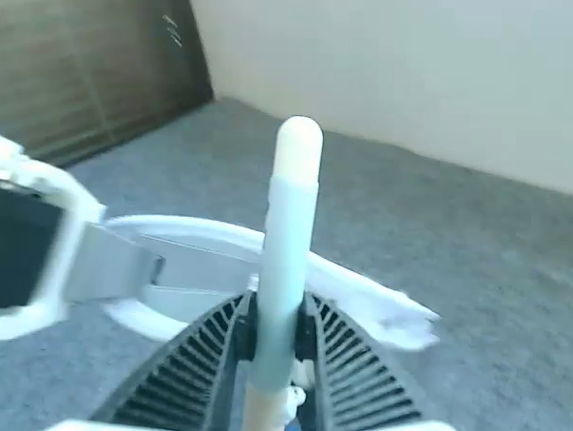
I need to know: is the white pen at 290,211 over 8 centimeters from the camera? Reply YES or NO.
YES
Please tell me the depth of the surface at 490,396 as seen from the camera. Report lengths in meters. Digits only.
0.266
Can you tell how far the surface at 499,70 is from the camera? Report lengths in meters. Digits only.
0.421
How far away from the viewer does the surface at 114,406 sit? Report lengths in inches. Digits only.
3.2
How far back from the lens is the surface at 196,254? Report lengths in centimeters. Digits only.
18.0
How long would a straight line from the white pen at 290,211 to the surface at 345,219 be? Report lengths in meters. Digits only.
0.327
